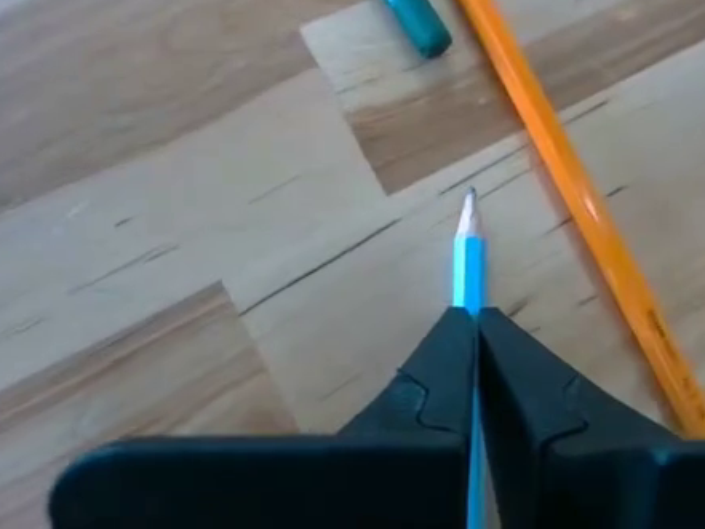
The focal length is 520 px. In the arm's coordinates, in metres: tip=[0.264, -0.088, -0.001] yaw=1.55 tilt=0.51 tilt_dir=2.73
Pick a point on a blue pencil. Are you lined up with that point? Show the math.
Blue pencil: pixel (466, 261)
Going straight down, the gripper lands at: (468, 334)
Offset right in the image ≈ 0.000 m
Offset up in the image ≈ 0.016 m
Image right, in the arm's axes = (cos(yaw), sin(yaw)) = (cos(1.55), sin(1.55)) = (0.021, 1.000)
Image up, in the arm's axes = (-sin(yaw), cos(yaw)) = (-1.000, 0.021)
Move = offset right × image right + offset up × image up = 0.000 × (0.021, 1.000) + 0.016 × (-1.000, 0.021) = (-0.016, 0.000) m
Target = tip + move = (0.264, -0.088) + (-0.016, 0.000) = (0.248, -0.088) m
Distance to move = √((-0.016)² + 0.000²) = 0.016 m
Lined up (within 0.02 m)? 0.016 < 0.02, so yes
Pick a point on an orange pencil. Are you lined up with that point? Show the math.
Orange pencil: pixel (571, 194)
Going straight down, the gripper lands at: (468, 334)
Offset right in the image ≈ 0.024 m
Offset up in the image ≈ 0.032 m
Image right, in the arm's axes = (cos(yaw), sin(yaw)) = (cos(1.55), sin(1.55)) = (0.021, 1.000)
Image up, in the arm's axes = (-sin(yaw), cos(yaw)) = (-1.000, 0.021)
Move = offset right × image right + offset up × image up = 0.024 × (0.021, 1.000) + 0.032 × (-1.000, 0.021) = (-0.031, 0.025) m
Target = tip + move = (0.264, -0.088) + (-0.031, 0.025) = (0.233, -0.063) m
Distance to move = √((-0.031)² + 0.025²) = 0.040 m
Lined up (within 0.02 m)? 0.040 ≥ 0.02, so no
